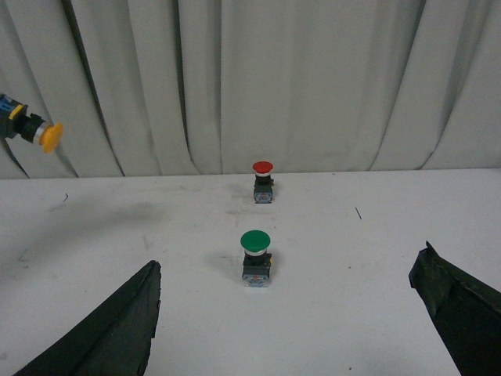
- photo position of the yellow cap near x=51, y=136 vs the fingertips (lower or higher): Higher.
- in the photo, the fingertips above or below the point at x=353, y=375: Above.
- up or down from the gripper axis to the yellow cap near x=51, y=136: Down.
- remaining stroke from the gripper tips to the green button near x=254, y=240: 24 centimeters.
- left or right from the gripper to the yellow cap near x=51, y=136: Left.
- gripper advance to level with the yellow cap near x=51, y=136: 25 centimeters.
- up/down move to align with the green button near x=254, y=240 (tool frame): Down 18 centimeters.
